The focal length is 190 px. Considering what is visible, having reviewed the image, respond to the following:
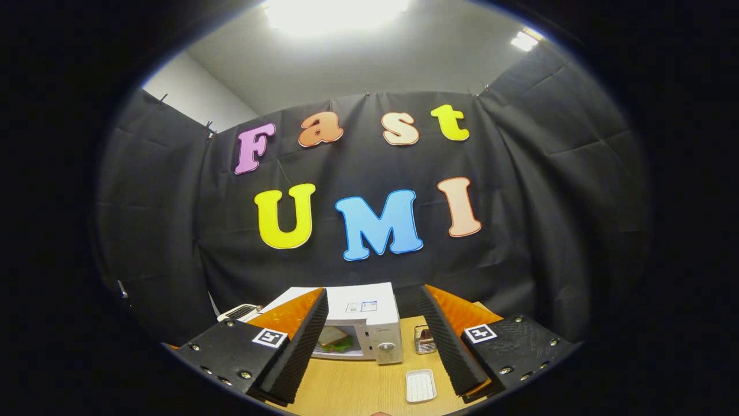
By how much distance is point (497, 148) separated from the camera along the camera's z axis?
76.5 centimetres

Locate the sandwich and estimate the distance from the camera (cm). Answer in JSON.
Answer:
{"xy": [335, 340], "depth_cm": 46.2}

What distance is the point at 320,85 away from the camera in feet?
4.966

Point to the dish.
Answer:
(420, 385)

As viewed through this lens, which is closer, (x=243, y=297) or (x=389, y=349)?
(x=389, y=349)

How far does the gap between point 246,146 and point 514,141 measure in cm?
148.2

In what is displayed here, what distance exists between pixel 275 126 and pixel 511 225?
1.369m

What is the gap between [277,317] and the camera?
88 millimetres

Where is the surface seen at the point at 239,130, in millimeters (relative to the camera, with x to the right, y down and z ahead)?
(-809, -574, 830)

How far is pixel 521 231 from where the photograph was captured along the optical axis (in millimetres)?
681

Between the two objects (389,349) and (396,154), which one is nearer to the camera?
(389,349)

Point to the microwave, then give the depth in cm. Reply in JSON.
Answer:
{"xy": [369, 309], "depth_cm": 42.9}

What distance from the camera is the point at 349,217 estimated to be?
77.1cm

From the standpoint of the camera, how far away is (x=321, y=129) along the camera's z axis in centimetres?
83.1

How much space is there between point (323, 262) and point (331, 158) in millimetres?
525

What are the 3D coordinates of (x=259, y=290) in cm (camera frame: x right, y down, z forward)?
(-53.9, 44.1, 71.3)

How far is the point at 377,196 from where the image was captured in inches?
30.85

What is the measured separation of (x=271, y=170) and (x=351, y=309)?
77.8cm

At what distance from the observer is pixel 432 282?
2.333 ft

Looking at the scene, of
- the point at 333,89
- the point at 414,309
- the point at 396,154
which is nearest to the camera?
the point at 414,309
